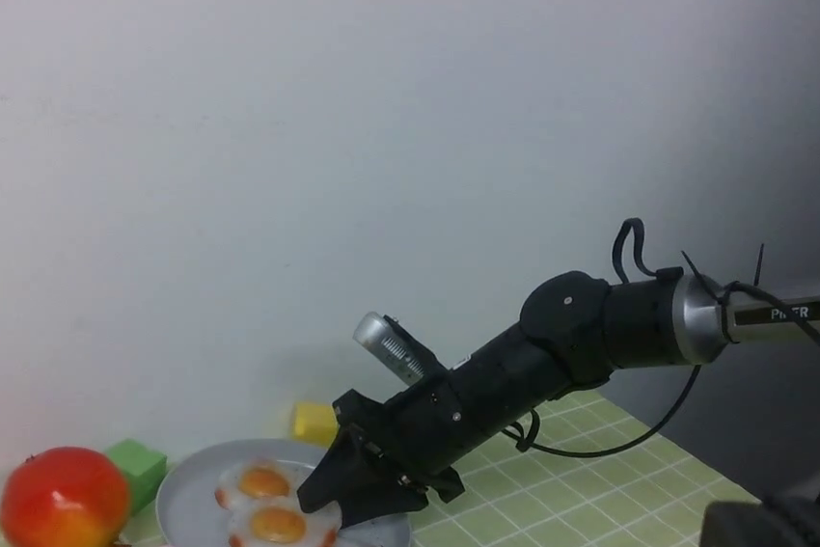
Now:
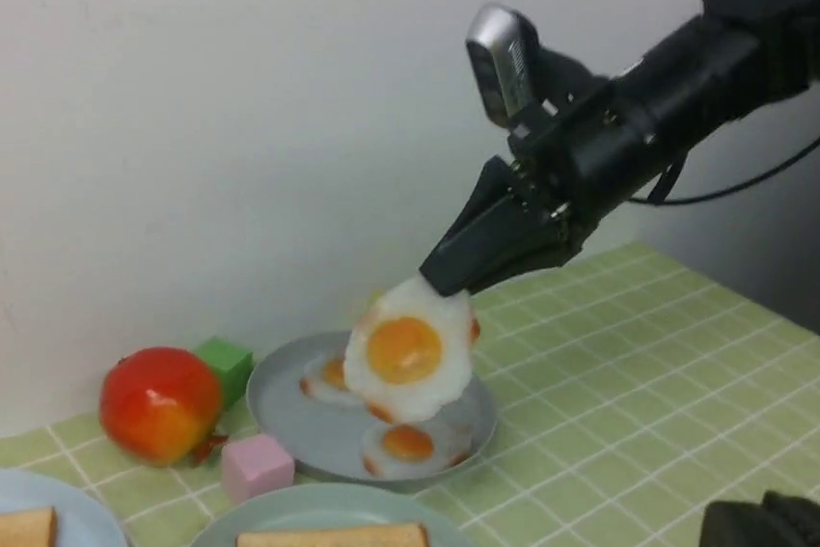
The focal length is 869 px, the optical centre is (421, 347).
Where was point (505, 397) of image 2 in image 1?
[420, 520]
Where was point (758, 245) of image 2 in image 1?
[673, 380]
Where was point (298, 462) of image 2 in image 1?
out of view
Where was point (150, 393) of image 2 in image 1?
[55, 495]
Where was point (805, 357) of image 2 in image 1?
[711, 497]
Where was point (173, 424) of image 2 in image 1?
[75, 530]
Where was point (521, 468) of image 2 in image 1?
out of view
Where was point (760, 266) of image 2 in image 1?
[674, 400]
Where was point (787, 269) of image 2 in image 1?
[700, 405]
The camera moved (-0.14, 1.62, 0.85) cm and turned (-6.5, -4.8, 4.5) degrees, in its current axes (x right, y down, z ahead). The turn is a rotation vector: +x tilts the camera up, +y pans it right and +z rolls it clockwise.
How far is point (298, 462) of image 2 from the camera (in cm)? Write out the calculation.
Same point in image 1: out of view, so can't triangulate
Depth by eye ≈ 58.4 cm
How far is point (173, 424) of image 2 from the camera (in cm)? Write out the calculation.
Same point in image 1: (75, 530)
Lens distortion: small
Corrected for the turn = (75, 530) rotated by (6.5, 4.8, -4.5) degrees = (173, 448)
Shift in y = 448 − 424 = 24 px
Pixels from centre = 448 − 347 = 101 px
Depth = (focal length × move down − pixels from centre × move ahead) ÷ shift = (869 × 1.62 − 101 × 0.85) ÷ 24 = (1407.78 − 85.85) ÷ 24 = 1321.93 ÷ 24 = 55.1 cm
